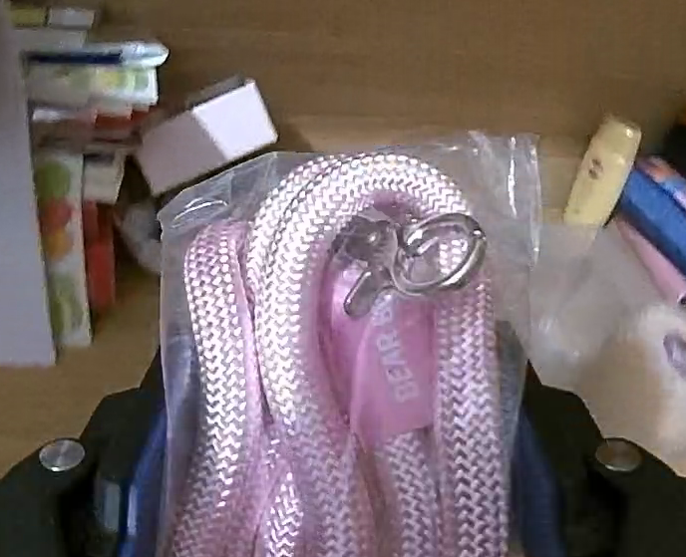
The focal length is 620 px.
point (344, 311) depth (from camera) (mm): 105
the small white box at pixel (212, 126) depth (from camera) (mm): 297
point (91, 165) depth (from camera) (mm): 256
